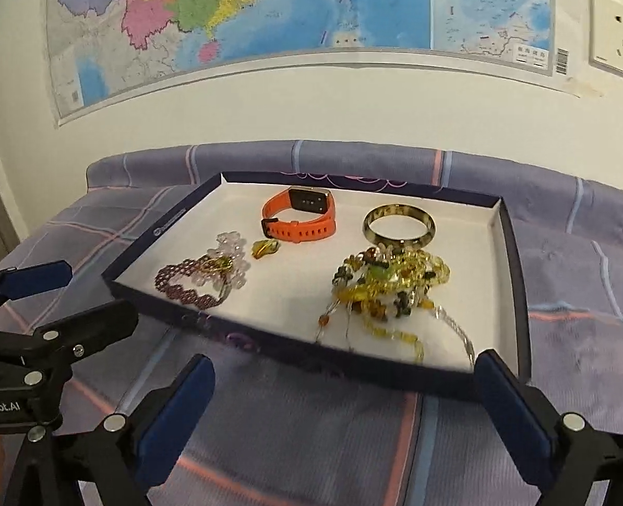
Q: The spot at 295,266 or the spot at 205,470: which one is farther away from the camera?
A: the spot at 295,266
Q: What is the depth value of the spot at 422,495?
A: 0.11 m
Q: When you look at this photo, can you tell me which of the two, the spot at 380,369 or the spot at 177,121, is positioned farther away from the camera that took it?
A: the spot at 177,121
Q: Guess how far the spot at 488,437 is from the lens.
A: 0.12 m
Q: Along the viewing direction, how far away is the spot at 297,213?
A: 0.31 m
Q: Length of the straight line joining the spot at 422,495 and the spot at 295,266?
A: 0.18 m
